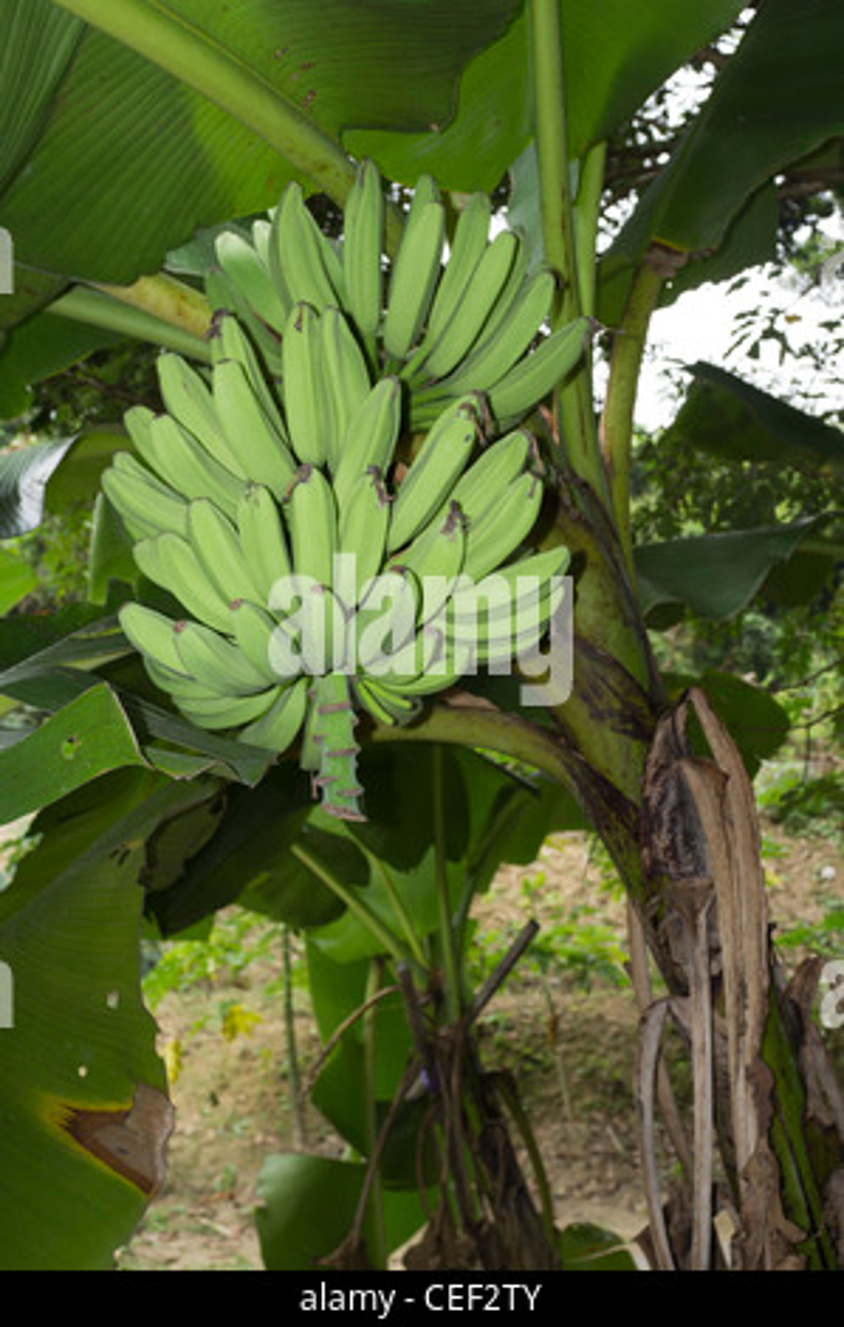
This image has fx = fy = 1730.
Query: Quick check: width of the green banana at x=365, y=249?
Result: Roughly 0.1 ft.
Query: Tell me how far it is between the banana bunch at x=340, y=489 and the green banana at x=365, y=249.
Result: I'd say 0.7 ft.
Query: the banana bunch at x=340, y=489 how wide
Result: Roughly 1.1 ft.
